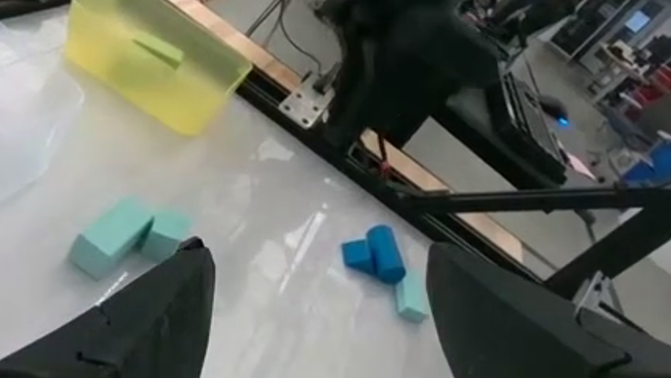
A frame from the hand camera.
[request] So how far away from us is the surface at <46, 36> in this picture (m)? Use a full sentence.
[reply] The distance from the camera to the surface at <46, 36> is 0.506 metres.
[request] Estimate the real-world distance between the surface at <46, 36> and the surface at <294, 197>. I need it in m. Use a full sentence.
[reply] The surface at <46, 36> and the surface at <294, 197> are 0.322 metres apart.
[request] Is the surface at <100, 61> at a shallower depth than the surface at <248, 66>? Yes or no?
[reply] Yes.
[request] Would you say the surface at <294, 197> sits under 1 metre away from the camera? Yes or no?
[reply] Yes.
[request] How far are the surface at <248, 66> and the surface at <191, 130> from each other (m)? Use a full sentence.
[reply] The distance from the surface at <248, 66> to the surface at <191, 130> is 0.113 metres.
[request] Which of the surface at <367, 186> and the surface at <28, 158> is at the greater distance from the camera? Use a full sentence.
[reply] For the surface at <367, 186> versus the surface at <28, 158>, the deeper object is the surface at <367, 186>.
